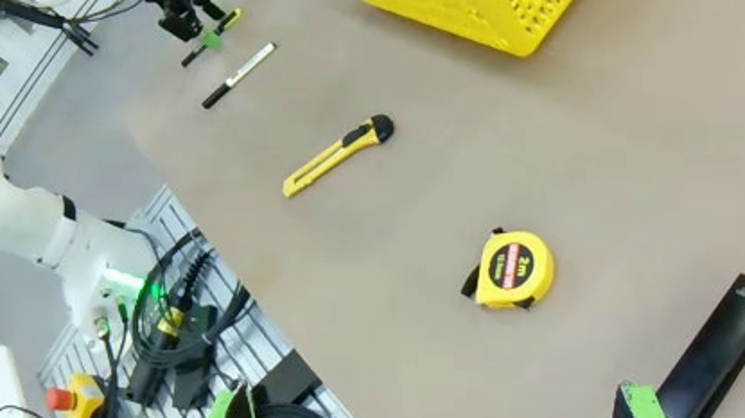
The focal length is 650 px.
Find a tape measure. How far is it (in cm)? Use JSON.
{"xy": [510, 277], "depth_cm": 49.7}
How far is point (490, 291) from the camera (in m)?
0.50
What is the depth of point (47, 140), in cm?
368.0
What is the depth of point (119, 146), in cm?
302.5
